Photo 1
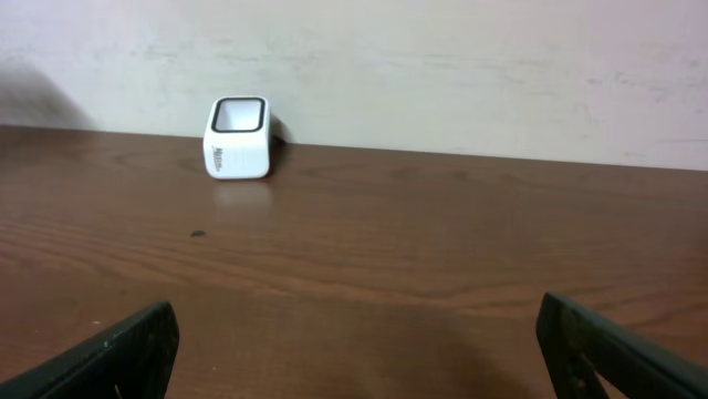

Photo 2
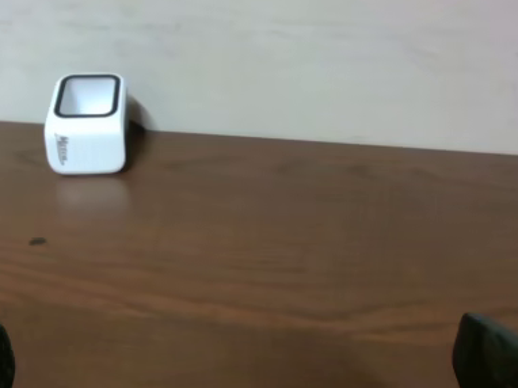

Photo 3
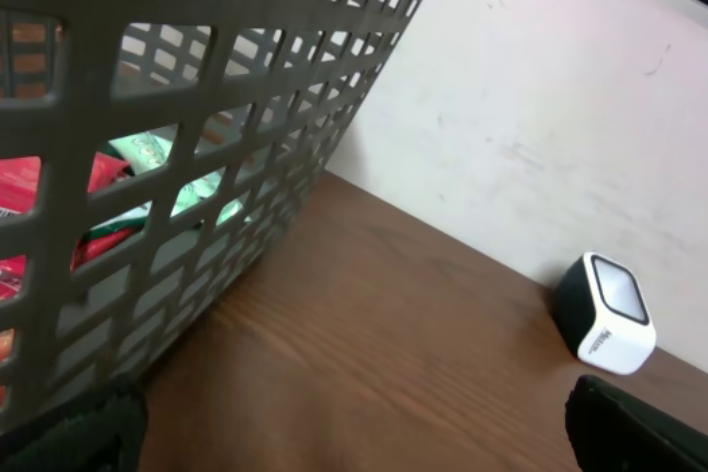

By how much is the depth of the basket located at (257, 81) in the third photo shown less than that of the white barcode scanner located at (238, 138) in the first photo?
0.346 m
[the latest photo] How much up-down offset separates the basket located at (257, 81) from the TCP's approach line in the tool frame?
up 0.058 m
